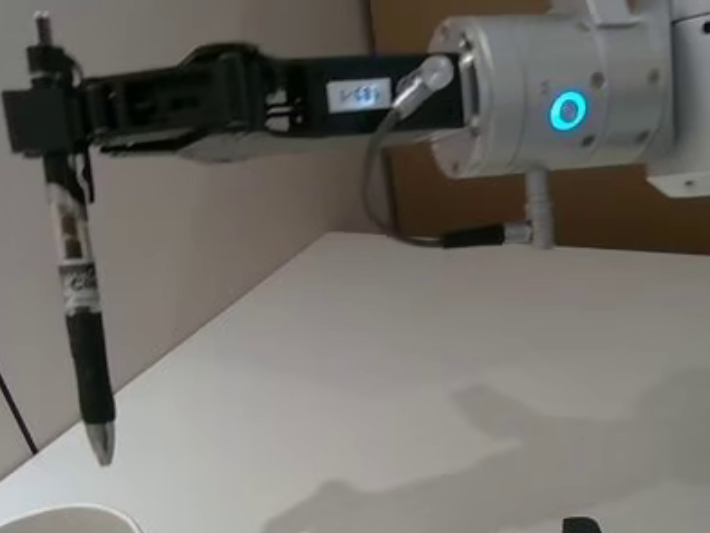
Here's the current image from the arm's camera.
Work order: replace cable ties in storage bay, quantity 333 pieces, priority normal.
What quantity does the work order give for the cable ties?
333 pieces
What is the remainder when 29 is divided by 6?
The remainder is 5
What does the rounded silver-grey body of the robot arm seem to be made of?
It seems to be made of metal.
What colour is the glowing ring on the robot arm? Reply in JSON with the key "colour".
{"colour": "light blue"}
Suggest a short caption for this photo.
Robot gripper holding a pen
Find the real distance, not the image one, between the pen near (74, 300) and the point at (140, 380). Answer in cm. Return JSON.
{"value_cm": 40.0}
